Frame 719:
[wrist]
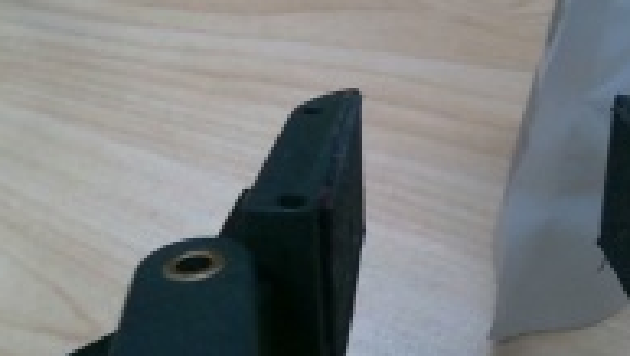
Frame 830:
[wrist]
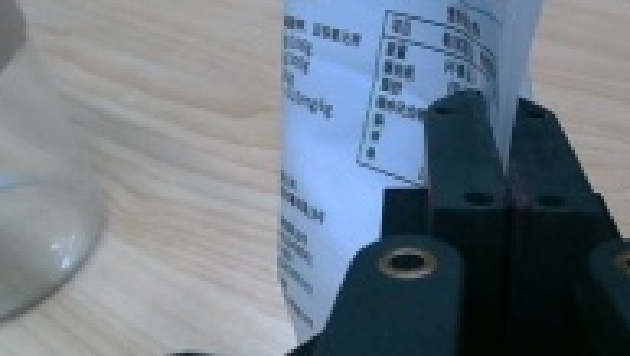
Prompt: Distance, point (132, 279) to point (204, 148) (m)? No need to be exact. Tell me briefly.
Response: roughly 0.07 m

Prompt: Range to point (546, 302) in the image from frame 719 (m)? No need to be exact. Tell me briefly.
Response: That's 0.14 m.

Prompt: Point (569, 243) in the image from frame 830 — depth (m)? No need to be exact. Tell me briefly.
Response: It's 0.08 m away.

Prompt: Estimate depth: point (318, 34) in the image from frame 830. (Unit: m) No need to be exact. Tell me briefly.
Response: It's roughly 0.13 m from the lens.

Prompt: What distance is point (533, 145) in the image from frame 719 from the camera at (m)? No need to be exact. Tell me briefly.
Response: Approximately 0.09 m.

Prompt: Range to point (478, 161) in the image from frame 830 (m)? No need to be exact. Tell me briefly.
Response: Maybe 0.09 m.

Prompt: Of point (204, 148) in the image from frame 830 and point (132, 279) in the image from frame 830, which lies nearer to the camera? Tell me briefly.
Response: Point (132, 279) in the image from frame 830, by the look of it.

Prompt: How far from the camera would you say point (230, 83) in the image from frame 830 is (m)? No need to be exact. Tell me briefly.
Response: The depth is 0.32 m.

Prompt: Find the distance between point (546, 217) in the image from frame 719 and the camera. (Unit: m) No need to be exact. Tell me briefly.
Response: Maybe 0.11 m.

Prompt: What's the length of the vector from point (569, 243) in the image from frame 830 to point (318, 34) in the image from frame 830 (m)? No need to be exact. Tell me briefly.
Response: I'd say 0.07 m.

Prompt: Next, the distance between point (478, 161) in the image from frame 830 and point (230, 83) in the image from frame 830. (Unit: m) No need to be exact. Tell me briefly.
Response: The distance is about 0.25 m.

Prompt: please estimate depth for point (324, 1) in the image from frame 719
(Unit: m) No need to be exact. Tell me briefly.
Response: Close to 0.24 m.

